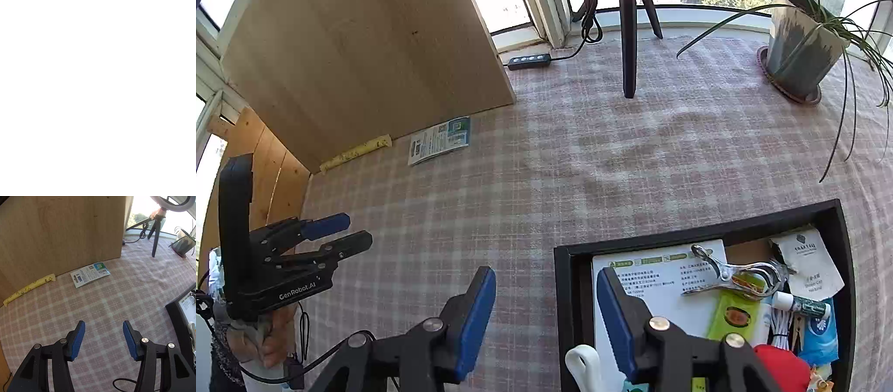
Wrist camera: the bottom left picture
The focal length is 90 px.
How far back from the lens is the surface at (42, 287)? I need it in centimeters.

~25.9 cm

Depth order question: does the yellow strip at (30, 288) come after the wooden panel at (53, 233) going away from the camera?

Yes

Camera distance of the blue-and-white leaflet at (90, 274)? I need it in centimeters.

~27.0 cm

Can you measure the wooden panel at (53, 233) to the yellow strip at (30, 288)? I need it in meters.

~0.192 m

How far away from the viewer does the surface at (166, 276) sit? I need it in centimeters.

~28.2 cm

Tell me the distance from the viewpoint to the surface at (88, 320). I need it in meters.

~0.225 m

